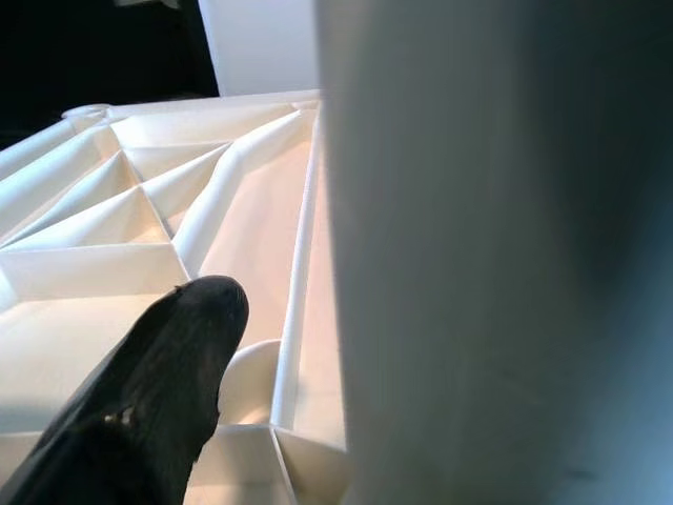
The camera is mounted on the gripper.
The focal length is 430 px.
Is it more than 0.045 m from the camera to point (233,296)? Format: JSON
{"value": true}

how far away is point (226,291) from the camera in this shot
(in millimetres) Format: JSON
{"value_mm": 89}

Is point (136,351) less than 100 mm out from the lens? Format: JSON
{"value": true}

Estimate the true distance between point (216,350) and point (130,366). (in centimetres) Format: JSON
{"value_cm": 1.8}

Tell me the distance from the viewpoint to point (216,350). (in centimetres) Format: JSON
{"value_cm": 7.9}

